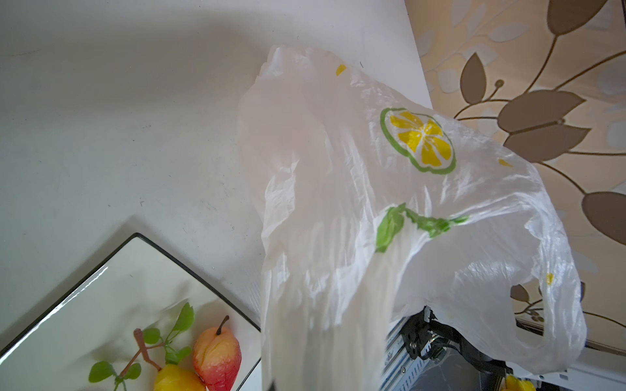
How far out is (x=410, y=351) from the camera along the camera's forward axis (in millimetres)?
464

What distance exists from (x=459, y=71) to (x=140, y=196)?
73.3 centimetres

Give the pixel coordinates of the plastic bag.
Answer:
[338, 169]

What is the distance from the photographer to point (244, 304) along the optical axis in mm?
303

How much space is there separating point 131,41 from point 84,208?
0.188 m

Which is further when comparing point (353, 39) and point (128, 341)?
point (353, 39)

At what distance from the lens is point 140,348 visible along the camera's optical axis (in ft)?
0.774

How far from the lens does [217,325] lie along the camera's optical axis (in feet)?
0.905

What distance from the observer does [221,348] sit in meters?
0.236

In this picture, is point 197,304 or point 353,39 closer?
point 197,304

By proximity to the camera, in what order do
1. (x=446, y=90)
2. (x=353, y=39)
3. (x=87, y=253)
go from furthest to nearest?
(x=446, y=90), (x=353, y=39), (x=87, y=253)

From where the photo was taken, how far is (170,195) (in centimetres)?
26.7

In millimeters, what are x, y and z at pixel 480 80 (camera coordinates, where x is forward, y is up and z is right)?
(543, 268, 419)

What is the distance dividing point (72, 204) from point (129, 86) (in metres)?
0.136

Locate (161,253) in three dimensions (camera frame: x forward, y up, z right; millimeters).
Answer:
(250, -63, -174)

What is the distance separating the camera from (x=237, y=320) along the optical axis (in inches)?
11.35

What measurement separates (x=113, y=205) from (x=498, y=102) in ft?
2.513

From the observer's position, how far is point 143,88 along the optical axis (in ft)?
0.857
